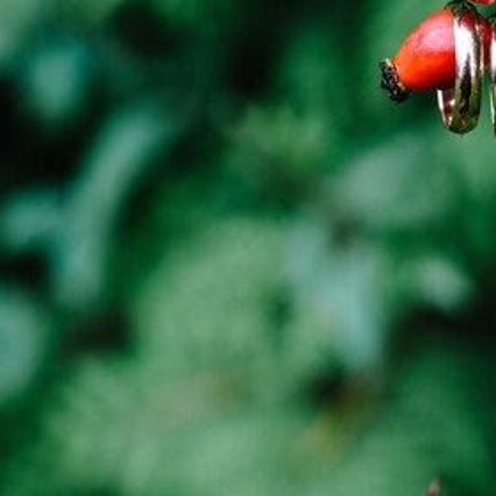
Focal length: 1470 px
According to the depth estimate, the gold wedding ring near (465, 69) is 238 mm from the camera.
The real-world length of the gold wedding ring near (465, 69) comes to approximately 21 mm.
